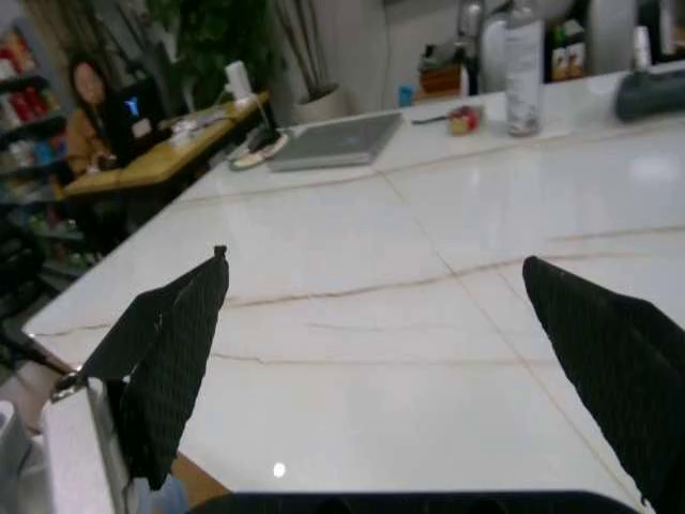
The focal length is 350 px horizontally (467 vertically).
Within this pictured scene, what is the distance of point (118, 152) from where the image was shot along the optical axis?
174.0 centimetres

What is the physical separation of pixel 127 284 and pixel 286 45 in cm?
262.5

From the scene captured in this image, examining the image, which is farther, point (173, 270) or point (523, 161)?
point (173, 270)

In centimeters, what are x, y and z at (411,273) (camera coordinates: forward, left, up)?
(45.4, -9.4, -1.6)

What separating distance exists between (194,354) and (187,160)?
1.599 m

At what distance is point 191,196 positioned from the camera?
97.9 cm

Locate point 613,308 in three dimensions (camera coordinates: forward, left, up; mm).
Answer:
(85, -68, -10)

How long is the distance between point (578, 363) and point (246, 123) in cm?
188.9

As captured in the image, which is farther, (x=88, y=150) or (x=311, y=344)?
(x=88, y=150)

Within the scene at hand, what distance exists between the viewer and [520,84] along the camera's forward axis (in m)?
0.561

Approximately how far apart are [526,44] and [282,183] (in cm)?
52.7

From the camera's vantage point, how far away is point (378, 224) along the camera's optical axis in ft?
1.832

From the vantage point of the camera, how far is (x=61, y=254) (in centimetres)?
283.4

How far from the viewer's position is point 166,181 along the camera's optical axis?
1.438m

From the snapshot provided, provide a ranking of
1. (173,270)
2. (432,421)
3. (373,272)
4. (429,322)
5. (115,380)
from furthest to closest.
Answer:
(173,270) > (373,272) > (429,322) > (432,421) > (115,380)

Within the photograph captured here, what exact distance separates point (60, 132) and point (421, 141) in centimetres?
284.2

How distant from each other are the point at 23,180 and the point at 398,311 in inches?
143.11

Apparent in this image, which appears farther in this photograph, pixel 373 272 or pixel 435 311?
pixel 373 272

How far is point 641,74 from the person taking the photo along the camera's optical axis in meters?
0.528

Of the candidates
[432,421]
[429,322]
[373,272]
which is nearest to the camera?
[432,421]

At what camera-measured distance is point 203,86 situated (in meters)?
2.708

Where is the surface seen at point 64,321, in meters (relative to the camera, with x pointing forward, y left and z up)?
(0.696, 0.559, -0.099)

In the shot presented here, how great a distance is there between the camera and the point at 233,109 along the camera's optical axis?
6.092 feet
